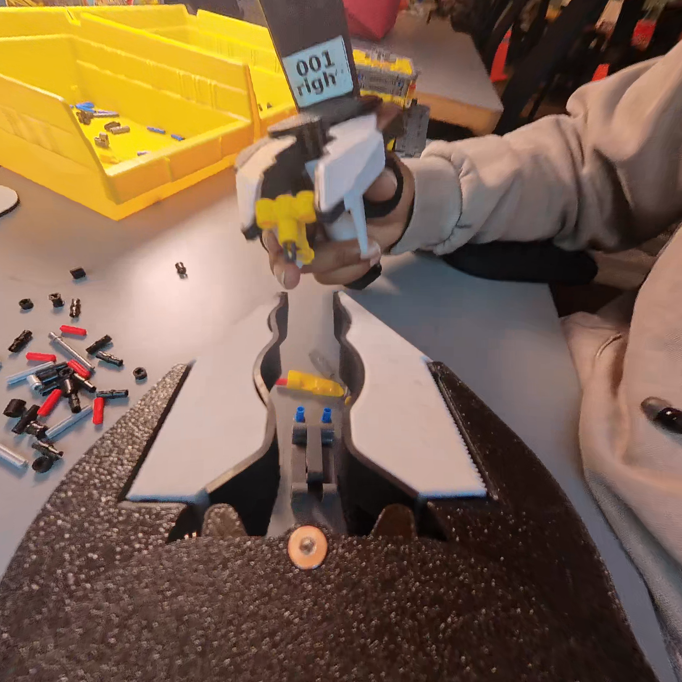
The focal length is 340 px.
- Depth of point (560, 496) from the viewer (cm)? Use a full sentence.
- Relative to the camera, point (560, 496) sits at a depth of 6.7 cm.
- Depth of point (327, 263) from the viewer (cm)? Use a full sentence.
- Relative to the camera, point (327, 263) sits at a depth of 23.3 cm.
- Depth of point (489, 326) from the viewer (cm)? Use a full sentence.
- Relative to the camera, point (489, 326) sits at a depth of 30.4 cm.
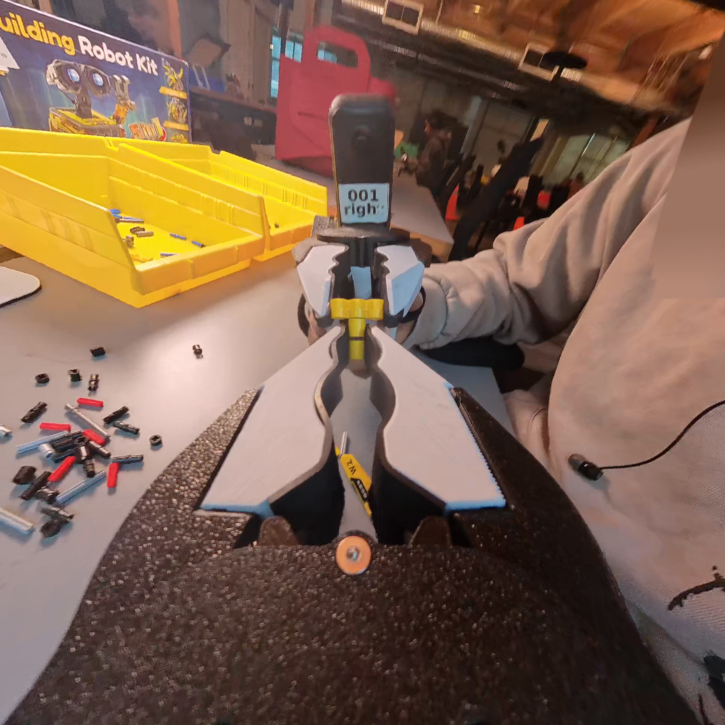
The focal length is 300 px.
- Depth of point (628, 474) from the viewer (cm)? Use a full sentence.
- Relative to the camera, point (628, 474) sits at a depth of 19.6 cm.
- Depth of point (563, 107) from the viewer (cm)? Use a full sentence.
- Relative to the camera, point (563, 107) sits at a depth of 463.0 cm.
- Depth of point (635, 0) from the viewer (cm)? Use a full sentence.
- Relative to the camera, point (635, 0) sits at a depth of 368.8 cm.
